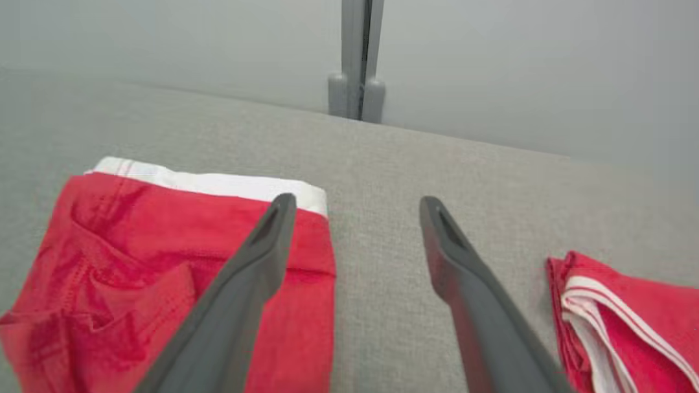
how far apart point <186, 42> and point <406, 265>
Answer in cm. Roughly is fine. 62 cm
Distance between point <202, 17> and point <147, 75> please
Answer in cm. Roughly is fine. 24 cm
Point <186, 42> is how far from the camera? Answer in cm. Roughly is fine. 60 cm
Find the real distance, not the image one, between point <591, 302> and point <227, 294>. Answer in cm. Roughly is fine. 22 cm
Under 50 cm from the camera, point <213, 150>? Yes
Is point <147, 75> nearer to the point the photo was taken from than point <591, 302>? No
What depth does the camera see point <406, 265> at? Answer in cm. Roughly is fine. 23 cm
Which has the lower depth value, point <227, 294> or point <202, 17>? Point <227, 294>
